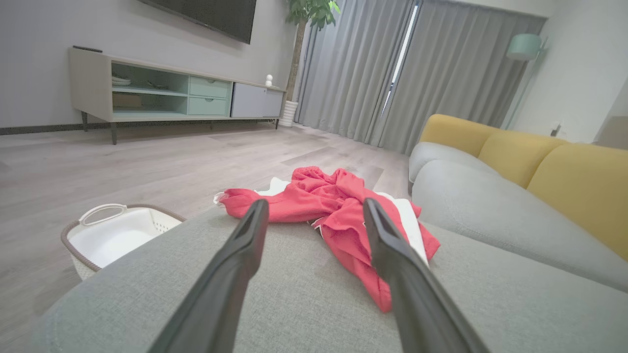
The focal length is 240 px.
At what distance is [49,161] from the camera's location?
1091 millimetres

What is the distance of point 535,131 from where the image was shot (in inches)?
84.23

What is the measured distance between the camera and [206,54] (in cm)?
215.3

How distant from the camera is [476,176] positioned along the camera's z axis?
1.129 meters

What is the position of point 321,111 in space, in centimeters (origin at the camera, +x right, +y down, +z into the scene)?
(11.8, -122.1, 383.9)

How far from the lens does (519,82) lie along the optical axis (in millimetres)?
2866

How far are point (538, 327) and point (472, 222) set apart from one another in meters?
0.435

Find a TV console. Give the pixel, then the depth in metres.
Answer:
(162, 93), 1.610 metres

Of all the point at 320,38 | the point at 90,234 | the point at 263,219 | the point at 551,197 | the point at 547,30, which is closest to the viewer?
the point at 263,219

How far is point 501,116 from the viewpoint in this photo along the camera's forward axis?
3.028 m

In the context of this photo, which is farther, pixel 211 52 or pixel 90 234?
pixel 211 52

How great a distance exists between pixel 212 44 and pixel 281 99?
941 millimetres

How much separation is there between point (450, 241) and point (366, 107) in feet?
11.357

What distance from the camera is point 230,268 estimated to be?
70 mm

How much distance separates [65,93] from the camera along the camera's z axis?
1371 millimetres

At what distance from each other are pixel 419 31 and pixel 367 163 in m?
2.115

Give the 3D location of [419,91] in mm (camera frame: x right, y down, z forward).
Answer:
(1454, -1337, 3296)

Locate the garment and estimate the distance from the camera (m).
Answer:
(339,216), 0.298 m

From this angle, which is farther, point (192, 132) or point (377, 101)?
point (377, 101)
